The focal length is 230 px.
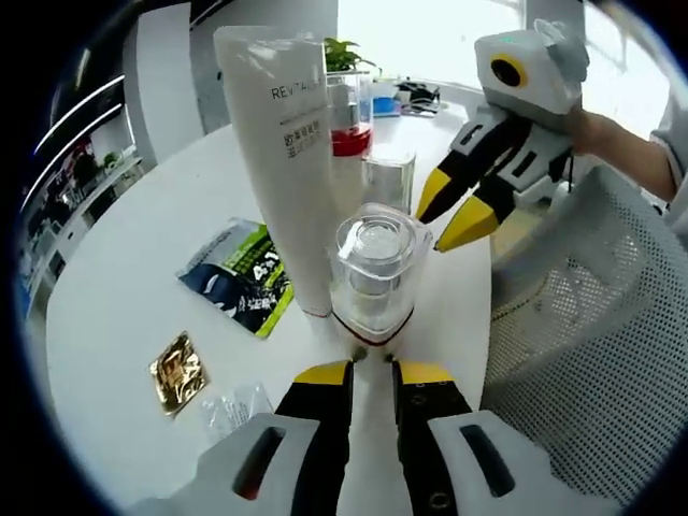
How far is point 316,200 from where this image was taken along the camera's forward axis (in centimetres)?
9.1

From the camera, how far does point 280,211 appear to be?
0.081m

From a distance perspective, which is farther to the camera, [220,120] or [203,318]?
[220,120]

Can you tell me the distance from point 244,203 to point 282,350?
239 mm

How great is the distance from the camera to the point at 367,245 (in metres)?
0.068

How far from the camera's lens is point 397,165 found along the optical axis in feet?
0.336

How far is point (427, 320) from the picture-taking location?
17.8 centimetres

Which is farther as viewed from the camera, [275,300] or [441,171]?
[275,300]

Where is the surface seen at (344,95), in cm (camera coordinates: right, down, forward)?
(-1.1, -8.9, 9.5)

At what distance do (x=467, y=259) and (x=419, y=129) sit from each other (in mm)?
520

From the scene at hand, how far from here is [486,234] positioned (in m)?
0.136

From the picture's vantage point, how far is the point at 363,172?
0.112m

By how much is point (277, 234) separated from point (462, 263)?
0.187m

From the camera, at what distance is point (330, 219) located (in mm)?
105

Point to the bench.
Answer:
(129, 247)

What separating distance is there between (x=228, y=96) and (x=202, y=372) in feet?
0.639

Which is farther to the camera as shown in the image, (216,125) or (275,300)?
(216,125)

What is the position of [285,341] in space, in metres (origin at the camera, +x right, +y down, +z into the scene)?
(-0.064, 0.060, 0.165)
